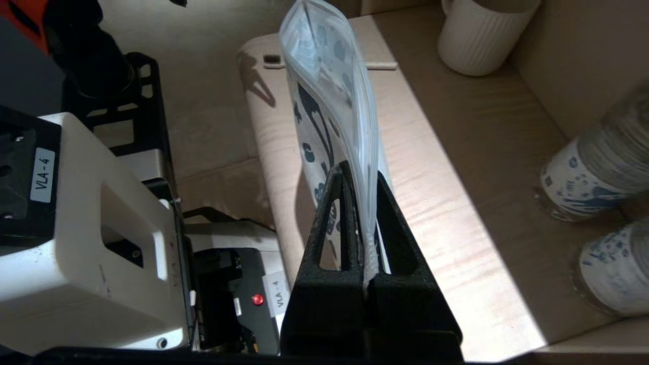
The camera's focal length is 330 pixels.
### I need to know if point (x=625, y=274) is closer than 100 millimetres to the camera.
Nope

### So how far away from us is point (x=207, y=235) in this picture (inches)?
~35.1 inches

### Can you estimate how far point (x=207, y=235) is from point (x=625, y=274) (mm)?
~847 millimetres

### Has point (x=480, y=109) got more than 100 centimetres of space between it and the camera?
Nope

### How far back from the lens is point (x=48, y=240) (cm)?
~20.3 centimetres

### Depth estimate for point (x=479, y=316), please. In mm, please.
~308 millimetres

